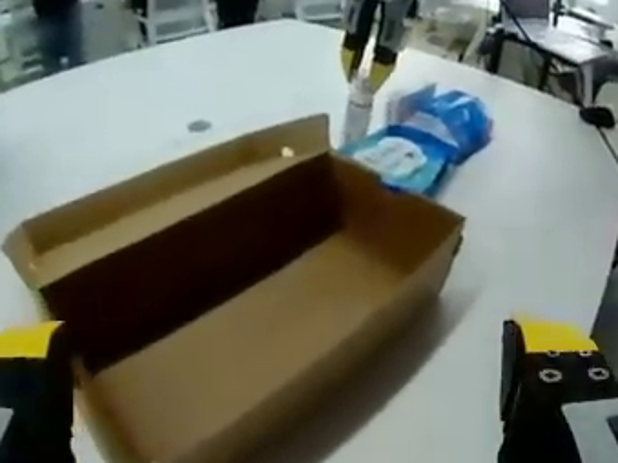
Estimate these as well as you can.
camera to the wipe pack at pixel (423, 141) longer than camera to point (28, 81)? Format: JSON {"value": false}
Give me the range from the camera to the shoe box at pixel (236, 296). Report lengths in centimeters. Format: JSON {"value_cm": 34.0}
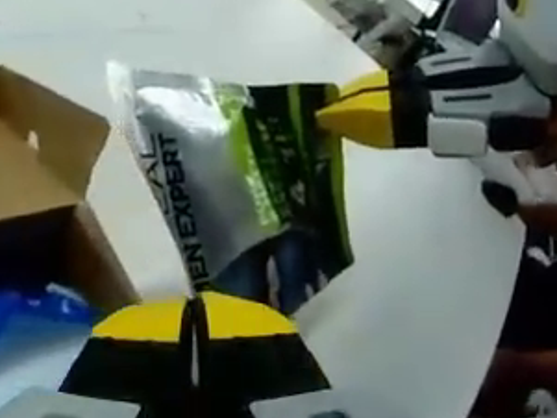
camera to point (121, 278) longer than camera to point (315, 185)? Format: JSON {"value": false}
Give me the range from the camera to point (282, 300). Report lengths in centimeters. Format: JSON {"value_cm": 21.0}
